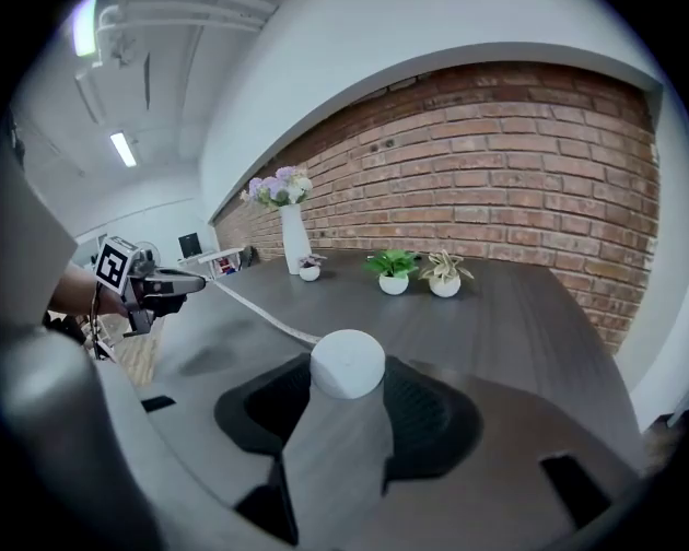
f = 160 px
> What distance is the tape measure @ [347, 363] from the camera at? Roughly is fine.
The depth is 0.10 m.
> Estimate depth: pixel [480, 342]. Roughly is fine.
Roughly 0.17 m from the viewpoint.
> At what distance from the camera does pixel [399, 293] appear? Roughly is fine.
Pixel [399, 293] sits about 0.33 m away.
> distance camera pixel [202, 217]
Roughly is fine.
It's 3.08 m away.
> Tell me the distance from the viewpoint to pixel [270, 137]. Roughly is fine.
Roughly 0.75 m from the viewpoint.
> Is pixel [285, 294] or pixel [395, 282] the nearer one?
That would be pixel [395, 282].
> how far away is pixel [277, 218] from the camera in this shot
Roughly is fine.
Somewhere near 1.20 m.
